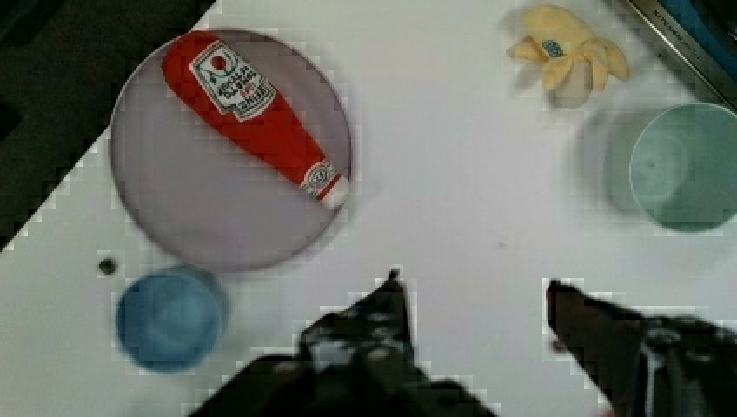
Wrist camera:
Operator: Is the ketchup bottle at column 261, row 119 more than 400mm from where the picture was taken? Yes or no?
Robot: Yes.
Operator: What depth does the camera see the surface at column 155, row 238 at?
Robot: It's roughly 570mm from the lens.
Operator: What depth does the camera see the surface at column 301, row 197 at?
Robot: About 585mm.
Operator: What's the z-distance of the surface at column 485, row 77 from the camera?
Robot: I'd say 603mm.
